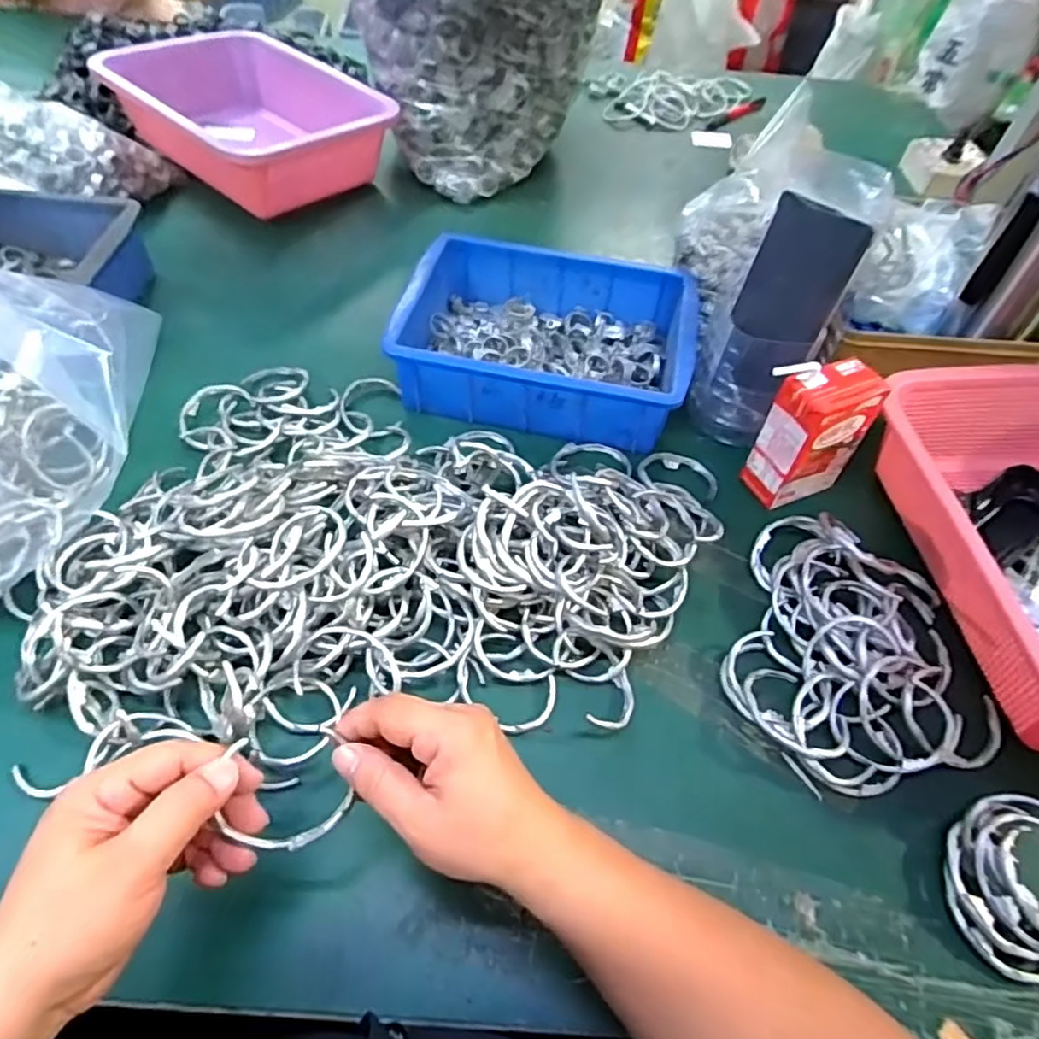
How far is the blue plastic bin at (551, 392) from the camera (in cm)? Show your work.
Edge pixels: (389, 319), (693, 371)
Physical size ≈ 27.6 cm
Size in the image = sqrt((693 - 389)^2 + (371 - 319)^2) = 308 px
Focal length ≈ 650 px
Distance from the camera = focal length * physical size / size in the image = 650 * 27.6 / 308 = 58.2 cm
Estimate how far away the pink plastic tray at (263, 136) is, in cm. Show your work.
Edge pixels: (106, 50), (370, 182)
Physical size ≈ 35.1 cm
Size in the image = sqrt((370 - 106)^2 + (182 - 50)^2) = 295 px
Distance from the camera = focal length * physical size / size in the image = 650 * 35.1 / 295 = 77.3 cm
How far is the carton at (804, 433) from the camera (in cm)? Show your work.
Edge pixels: (838, 360), (790, 503)
Physical size ≈ 11.5 cm
Size in the image = sqrt((838 - 790)^2 + (503 - 360)^2) = 151 px
Distance from the camera = focal length * physical size / size in the image = 650 * 11.5 / 151 = 49.5 cm
